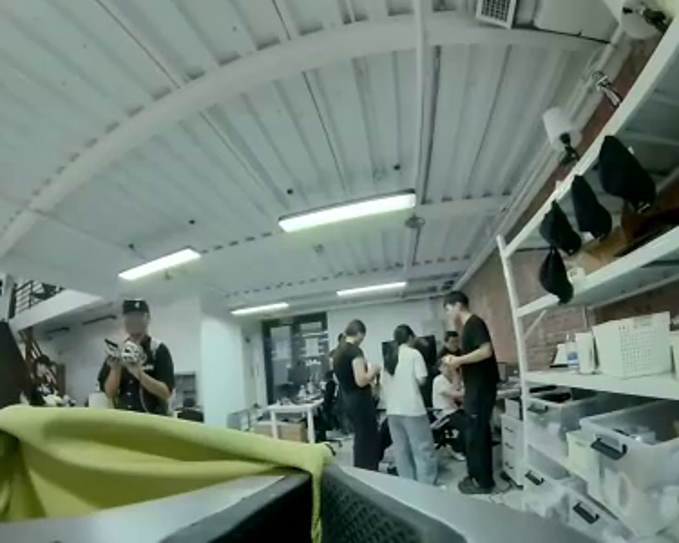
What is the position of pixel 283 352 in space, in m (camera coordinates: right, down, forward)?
(-1.120, 1.581, 5.185)

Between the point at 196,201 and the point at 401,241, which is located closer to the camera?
the point at 196,201

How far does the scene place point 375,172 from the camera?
2.558m

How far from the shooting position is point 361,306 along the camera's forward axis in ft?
18.252

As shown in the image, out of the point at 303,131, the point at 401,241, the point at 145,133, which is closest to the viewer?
the point at 145,133

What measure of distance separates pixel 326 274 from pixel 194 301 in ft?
8.395

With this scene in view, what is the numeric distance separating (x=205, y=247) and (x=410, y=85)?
2.930 metres

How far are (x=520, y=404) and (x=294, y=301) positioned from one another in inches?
162.58

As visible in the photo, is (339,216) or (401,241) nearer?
(339,216)

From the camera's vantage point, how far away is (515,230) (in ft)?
9.431

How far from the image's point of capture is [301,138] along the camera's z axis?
6.856 feet

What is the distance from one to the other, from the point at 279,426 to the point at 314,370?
155.2 centimetres

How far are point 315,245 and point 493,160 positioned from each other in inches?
93.48

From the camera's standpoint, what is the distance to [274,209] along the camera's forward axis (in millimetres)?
2907

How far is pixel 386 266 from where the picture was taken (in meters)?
4.946

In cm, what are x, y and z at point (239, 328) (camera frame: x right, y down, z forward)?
(-215.9, 118.5, 559.1)

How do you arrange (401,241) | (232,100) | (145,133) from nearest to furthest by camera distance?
(145,133) → (232,100) → (401,241)

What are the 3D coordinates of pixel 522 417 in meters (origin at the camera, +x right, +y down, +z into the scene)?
(1.533, 1.115, 1.807)

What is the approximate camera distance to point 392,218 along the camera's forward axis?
3201 millimetres

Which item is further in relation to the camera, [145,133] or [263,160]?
[263,160]

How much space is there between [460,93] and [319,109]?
986 mm

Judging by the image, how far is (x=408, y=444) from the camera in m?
2.067

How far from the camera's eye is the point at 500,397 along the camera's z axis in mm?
2403
